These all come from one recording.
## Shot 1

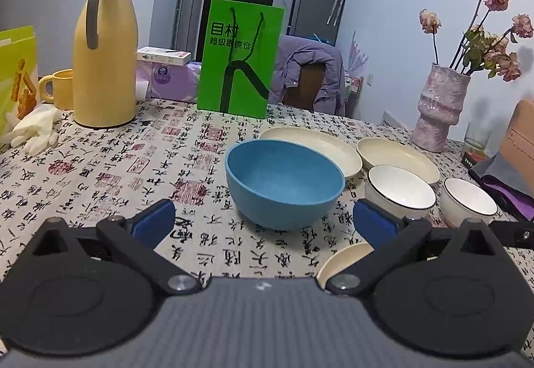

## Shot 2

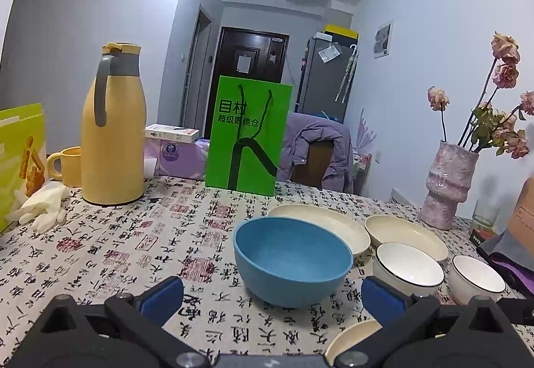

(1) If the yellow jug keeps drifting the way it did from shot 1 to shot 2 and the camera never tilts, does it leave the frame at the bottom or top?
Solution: Bottom.
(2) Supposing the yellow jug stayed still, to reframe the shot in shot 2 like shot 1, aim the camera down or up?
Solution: Down.
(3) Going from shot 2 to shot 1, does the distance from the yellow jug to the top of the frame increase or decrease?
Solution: Decrease.
